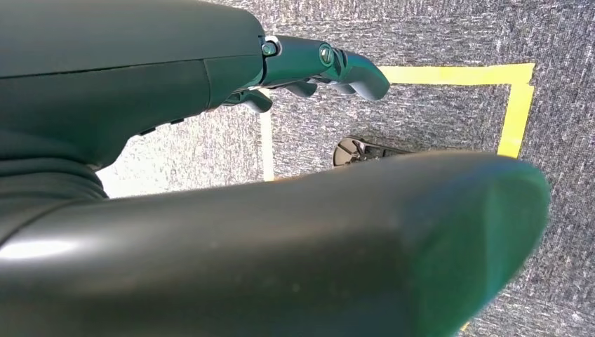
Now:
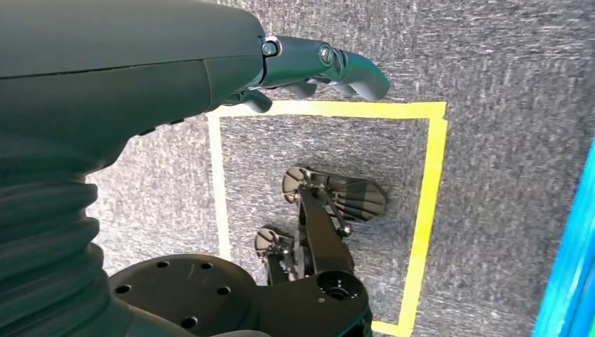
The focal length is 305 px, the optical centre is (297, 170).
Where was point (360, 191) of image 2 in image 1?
hidden
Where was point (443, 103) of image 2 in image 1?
[531, 65]
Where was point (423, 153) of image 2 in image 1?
[499, 125]
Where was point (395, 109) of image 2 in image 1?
[468, 74]
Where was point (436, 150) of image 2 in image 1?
[516, 122]
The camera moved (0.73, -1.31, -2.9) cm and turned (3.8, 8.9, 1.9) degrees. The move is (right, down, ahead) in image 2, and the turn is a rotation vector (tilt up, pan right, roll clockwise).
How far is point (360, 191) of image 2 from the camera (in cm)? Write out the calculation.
In image 1: hidden, so can't triangulate
Depth ≈ 51.5 cm
